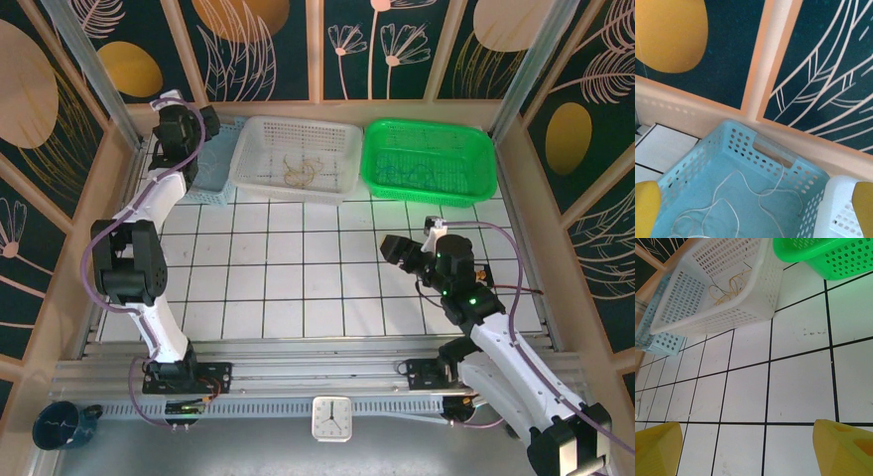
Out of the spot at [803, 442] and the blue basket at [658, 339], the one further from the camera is the blue basket at [658, 339].
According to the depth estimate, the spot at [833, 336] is 0.274 m from the camera.
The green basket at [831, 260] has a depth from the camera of 0.253 m.
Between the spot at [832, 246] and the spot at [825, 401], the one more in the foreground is the spot at [832, 246].
